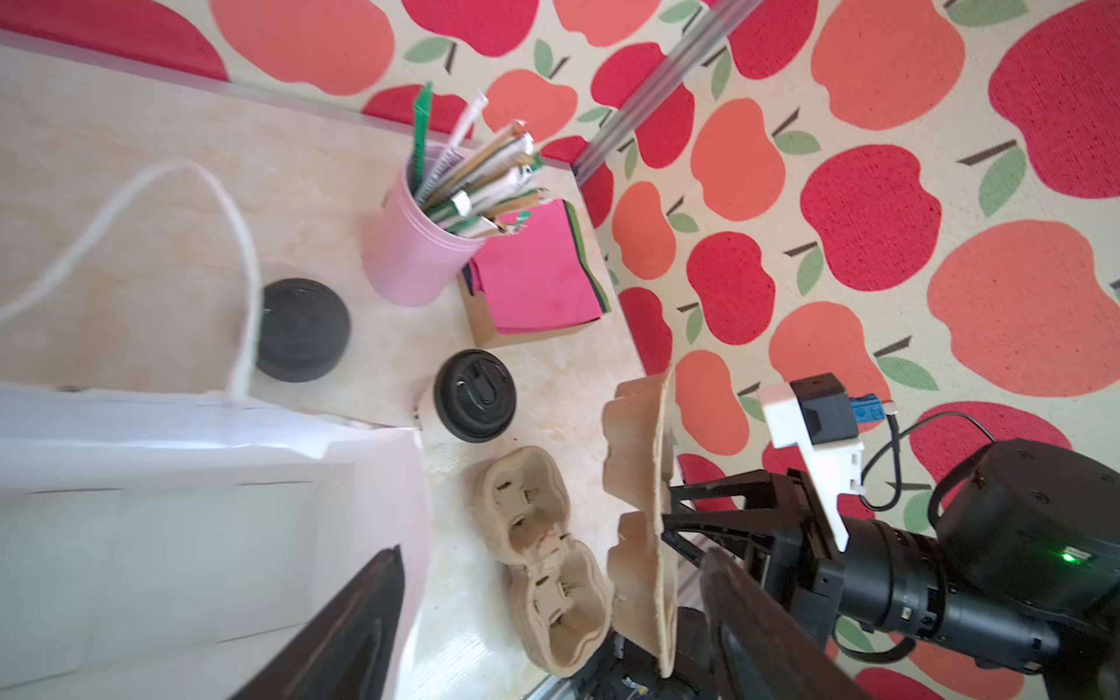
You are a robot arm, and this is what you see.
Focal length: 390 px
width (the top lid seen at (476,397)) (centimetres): 8
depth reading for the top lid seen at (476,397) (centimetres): 38
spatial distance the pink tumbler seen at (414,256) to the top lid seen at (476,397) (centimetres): 15
